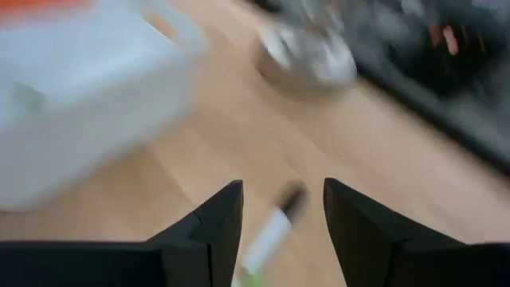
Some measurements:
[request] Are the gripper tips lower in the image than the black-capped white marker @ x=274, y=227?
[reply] No.
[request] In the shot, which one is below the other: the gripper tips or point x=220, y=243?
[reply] In the shot, point x=220, y=243 is below the gripper tips.
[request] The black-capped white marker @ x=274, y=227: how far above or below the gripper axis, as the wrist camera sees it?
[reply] Go 3.3 inches down.
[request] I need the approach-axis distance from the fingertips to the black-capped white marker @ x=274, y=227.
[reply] 3.2 inches in the pointing direction.
